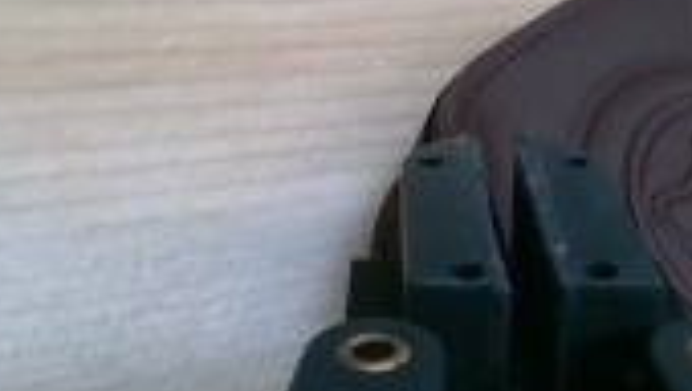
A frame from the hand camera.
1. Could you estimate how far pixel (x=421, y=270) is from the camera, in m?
0.080 m.
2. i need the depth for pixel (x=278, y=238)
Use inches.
5.1 in.
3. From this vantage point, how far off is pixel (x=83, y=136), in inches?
5.1 in.
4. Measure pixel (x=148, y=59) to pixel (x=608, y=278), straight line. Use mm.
87 mm.
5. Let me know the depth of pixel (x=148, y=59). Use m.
0.140 m.
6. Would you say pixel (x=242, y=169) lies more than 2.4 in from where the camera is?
Yes.
